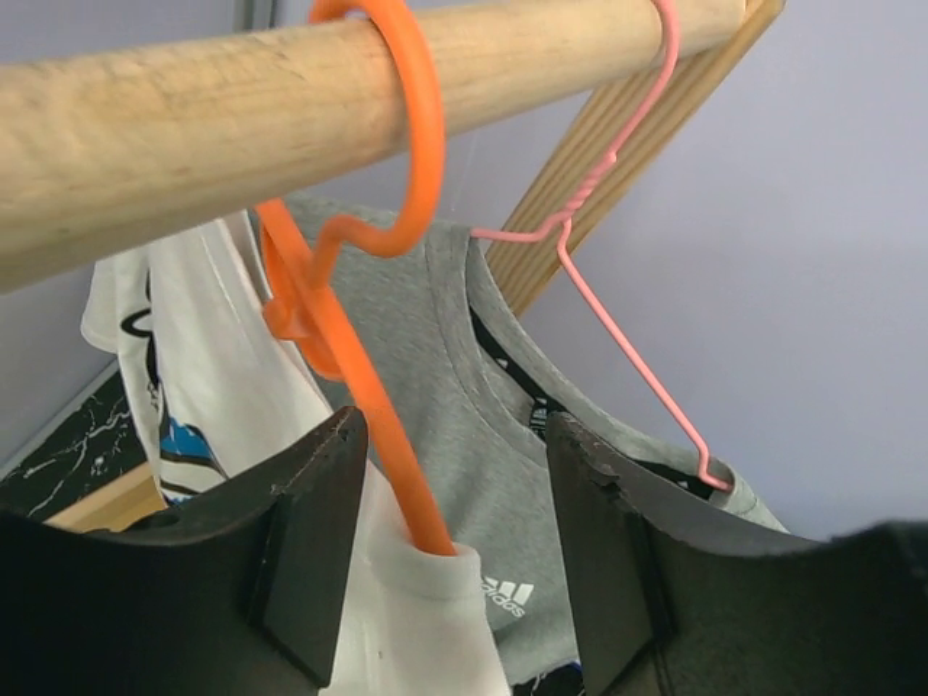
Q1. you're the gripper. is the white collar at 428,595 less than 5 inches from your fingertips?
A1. Yes.

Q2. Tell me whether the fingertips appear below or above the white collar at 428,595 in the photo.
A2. Above.

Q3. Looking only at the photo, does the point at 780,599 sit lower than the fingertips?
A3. Yes.

